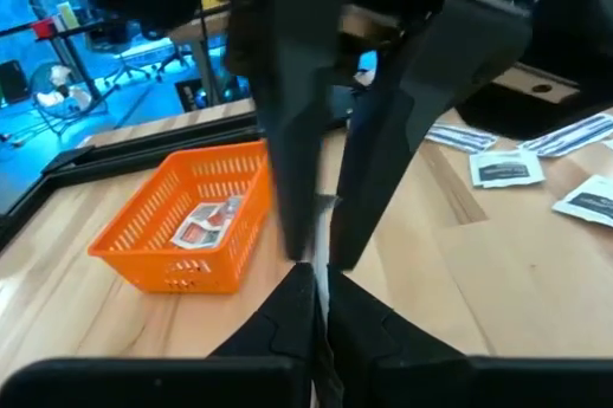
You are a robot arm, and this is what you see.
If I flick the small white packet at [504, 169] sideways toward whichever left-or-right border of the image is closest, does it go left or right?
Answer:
Right.
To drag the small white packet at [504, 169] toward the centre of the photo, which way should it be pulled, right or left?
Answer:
Left.
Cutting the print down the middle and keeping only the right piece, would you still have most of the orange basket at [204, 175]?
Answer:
No.
